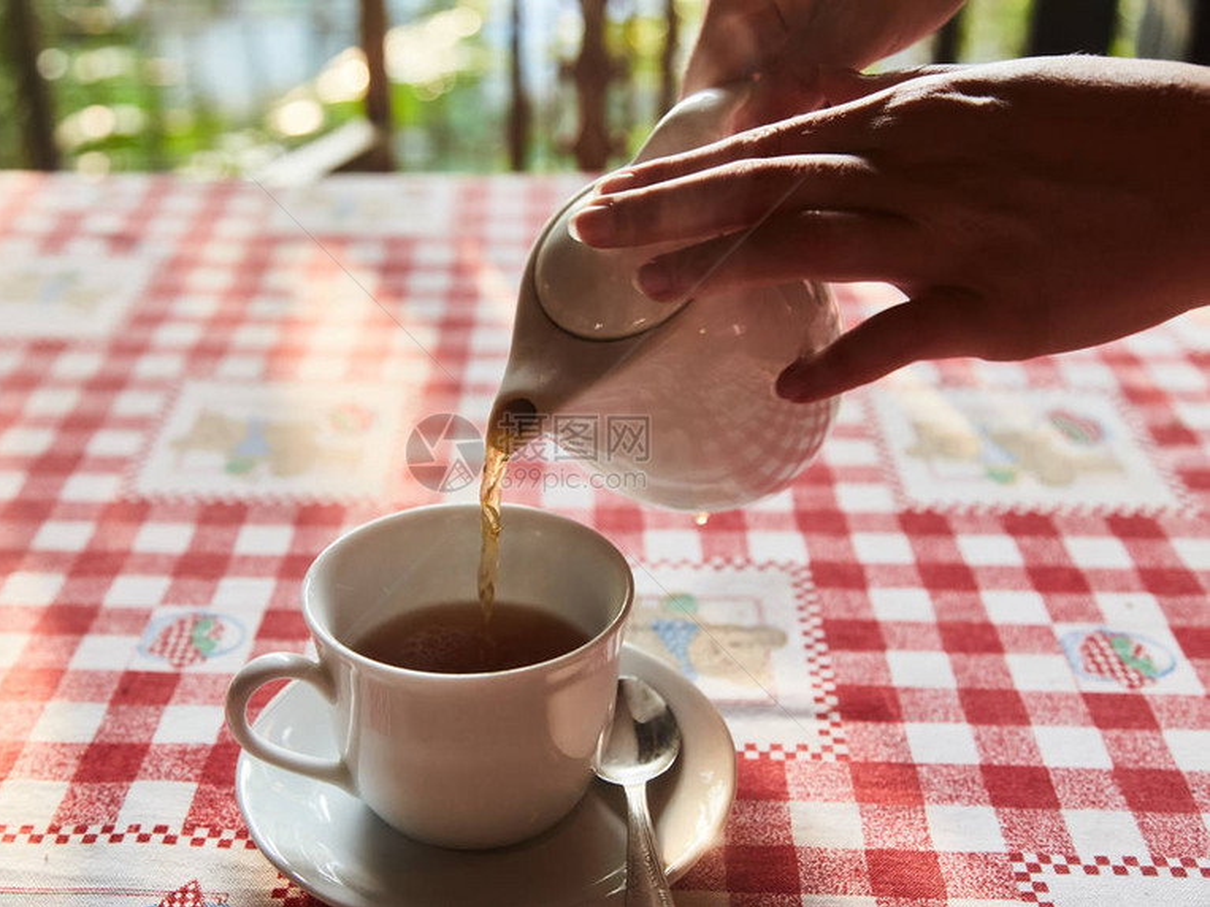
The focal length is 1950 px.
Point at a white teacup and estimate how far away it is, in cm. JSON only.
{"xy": [454, 717], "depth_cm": 55.0}
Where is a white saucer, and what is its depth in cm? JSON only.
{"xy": [468, 879], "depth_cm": 56.3}
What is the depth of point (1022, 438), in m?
0.832
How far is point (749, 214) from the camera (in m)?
0.557
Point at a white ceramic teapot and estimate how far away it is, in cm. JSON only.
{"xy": [665, 359], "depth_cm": 58.4}
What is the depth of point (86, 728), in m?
0.639
